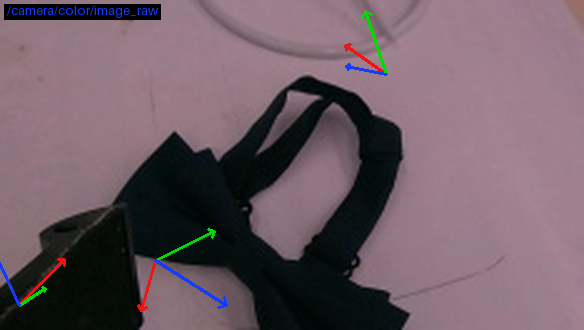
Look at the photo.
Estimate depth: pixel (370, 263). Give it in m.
around 0.220 m
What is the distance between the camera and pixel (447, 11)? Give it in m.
around 0.303 m
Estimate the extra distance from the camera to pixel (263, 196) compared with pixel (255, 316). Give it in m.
around 0.035 m
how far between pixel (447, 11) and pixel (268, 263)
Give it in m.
around 0.187 m
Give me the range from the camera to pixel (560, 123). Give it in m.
around 0.269 m
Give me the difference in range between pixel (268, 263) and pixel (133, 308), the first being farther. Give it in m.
around 0.107 m
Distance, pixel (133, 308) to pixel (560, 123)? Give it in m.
around 0.245 m
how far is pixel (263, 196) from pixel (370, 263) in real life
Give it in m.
around 0.053 m
